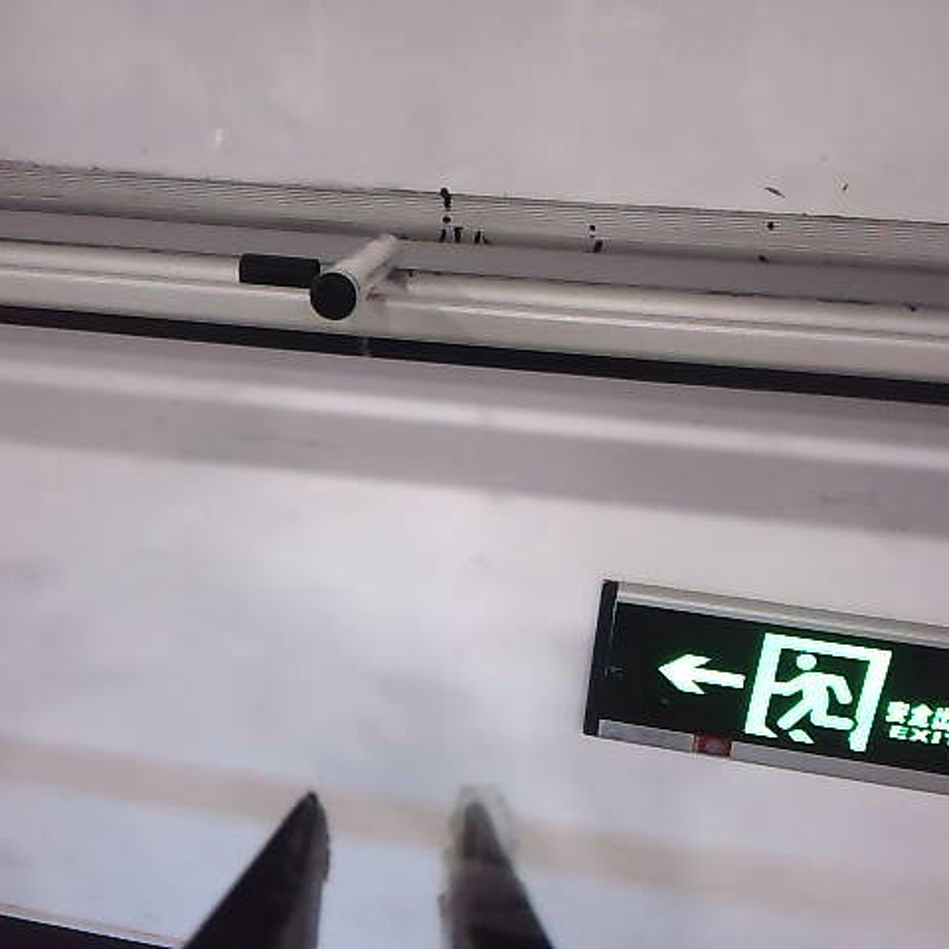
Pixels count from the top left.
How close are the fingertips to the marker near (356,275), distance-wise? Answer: 21.6 centimeters.
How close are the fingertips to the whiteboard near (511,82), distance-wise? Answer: 32.9 centimeters.
